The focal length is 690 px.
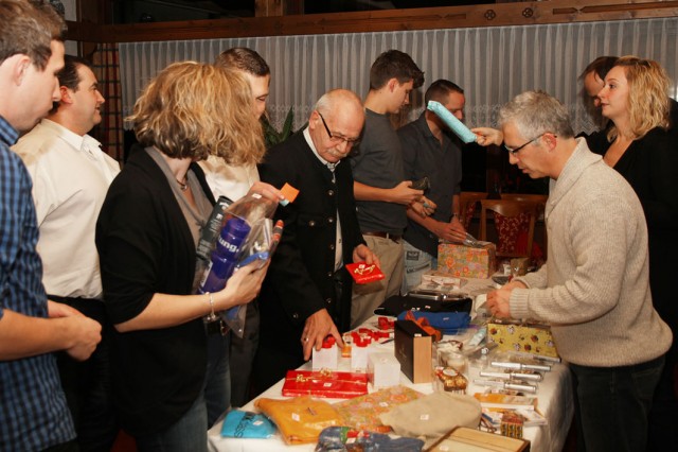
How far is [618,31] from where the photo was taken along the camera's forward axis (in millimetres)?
4953

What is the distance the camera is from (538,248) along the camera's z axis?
13.9 feet

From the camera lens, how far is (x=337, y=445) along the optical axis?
1.69 meters

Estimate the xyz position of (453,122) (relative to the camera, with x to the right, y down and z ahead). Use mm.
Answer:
(484, -435, 2910)

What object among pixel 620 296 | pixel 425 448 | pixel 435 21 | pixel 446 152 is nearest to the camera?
pixel 425 448

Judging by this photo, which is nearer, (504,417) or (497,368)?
(504,417)

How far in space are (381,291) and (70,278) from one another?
154 cm

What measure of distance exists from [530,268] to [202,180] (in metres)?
2.37

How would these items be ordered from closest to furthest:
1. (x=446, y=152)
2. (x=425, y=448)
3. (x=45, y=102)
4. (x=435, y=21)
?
(x=45, y=102)
(x=425, y=448)
(x=446, y=152)
(x=435, y=21)

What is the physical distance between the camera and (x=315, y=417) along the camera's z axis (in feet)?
5.94

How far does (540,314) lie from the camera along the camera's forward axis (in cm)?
209

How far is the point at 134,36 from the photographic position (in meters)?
6.24

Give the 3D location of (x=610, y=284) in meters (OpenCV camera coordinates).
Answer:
(0.77, 0.17, 1.95)

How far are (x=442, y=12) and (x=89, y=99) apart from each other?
3258 mm

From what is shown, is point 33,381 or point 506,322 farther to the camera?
point 506,322

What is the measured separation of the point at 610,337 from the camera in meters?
2.08

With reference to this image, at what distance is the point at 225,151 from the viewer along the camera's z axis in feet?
5.68

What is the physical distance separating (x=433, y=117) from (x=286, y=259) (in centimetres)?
191

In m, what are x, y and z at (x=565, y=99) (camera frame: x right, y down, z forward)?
(1.71, -0.96, 5.22)

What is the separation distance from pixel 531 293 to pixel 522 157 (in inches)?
17.2

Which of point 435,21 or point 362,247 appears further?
point 435,21

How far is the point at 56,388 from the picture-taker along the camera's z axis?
1470 millimetres

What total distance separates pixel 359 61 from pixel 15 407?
4.70 m
